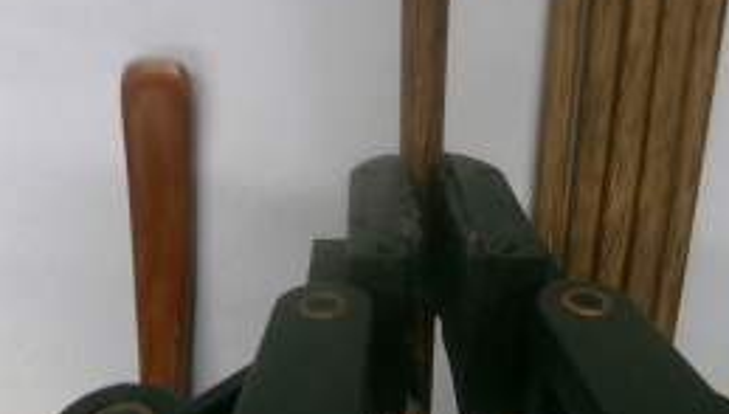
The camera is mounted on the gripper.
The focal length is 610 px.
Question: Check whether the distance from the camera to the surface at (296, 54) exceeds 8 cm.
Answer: yes

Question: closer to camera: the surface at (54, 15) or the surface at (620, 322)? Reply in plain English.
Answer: Should be the surface at (620, 322).

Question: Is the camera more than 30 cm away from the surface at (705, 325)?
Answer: no

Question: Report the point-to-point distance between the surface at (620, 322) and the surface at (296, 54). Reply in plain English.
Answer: I'd say 9.5 cm.

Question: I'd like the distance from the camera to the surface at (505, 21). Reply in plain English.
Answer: I'd say 13.5 cm.

